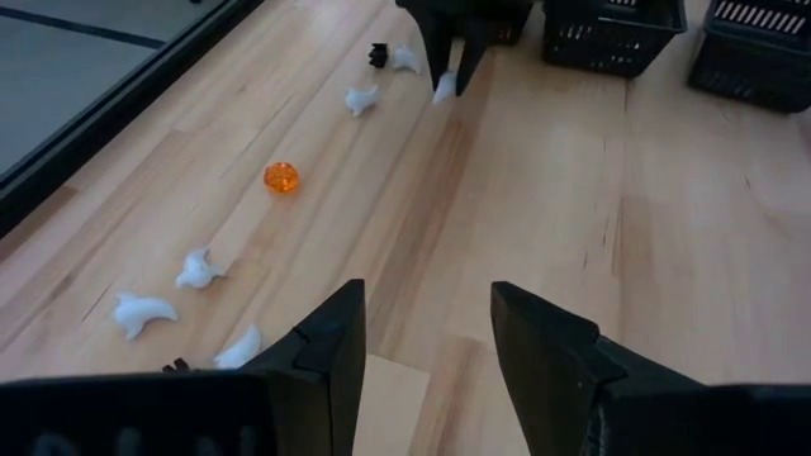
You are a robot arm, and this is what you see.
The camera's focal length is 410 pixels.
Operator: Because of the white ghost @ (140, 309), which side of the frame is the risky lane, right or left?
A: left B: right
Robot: A
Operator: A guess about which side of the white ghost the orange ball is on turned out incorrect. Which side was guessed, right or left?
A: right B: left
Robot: B
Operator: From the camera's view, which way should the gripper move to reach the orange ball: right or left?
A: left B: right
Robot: A
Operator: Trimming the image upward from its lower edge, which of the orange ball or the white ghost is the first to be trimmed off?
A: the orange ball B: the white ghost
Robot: B
